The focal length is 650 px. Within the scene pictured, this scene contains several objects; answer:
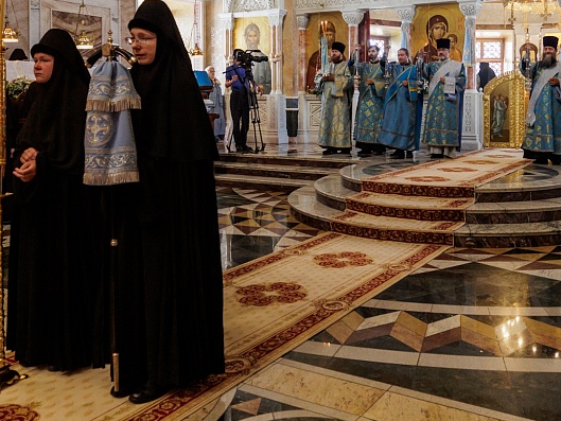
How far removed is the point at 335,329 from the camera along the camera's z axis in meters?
3.91

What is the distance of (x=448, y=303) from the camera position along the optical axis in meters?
4.38

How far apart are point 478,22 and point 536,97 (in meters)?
11.7

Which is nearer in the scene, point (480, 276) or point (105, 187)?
point (105, 187)

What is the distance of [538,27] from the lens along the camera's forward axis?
20.1m

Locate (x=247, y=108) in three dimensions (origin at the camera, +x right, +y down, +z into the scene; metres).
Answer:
(-0.63, -1.99, 12.60)

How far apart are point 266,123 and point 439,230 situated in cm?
1031

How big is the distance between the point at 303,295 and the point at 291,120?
1152 cm

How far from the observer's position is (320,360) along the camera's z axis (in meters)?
3.44

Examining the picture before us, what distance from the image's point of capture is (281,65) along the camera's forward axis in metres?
16.2

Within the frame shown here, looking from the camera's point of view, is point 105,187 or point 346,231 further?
point 346,231

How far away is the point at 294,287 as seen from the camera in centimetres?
480

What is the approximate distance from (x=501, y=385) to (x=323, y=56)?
11898 millimetres

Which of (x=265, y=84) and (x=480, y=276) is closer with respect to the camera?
(x=480, y=276)

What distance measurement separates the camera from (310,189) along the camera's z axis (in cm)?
914

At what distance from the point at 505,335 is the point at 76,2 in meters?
11.8

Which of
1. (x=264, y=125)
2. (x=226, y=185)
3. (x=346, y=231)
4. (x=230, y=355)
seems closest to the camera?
(x=230, y=355)

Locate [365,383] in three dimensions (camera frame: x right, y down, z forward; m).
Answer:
(0.41, 0.82, 3.13)

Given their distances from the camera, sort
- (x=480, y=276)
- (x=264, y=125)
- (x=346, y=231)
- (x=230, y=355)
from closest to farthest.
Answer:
(x=230, y=355) → (x=480, y=276) → (x=346, y=231) → (x=264, y=125)

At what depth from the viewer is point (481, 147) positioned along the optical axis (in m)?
13.3

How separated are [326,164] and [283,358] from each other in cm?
771

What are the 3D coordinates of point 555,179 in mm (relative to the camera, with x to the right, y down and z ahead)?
(3312, -374, 7710)

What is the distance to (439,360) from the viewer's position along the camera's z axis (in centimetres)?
340
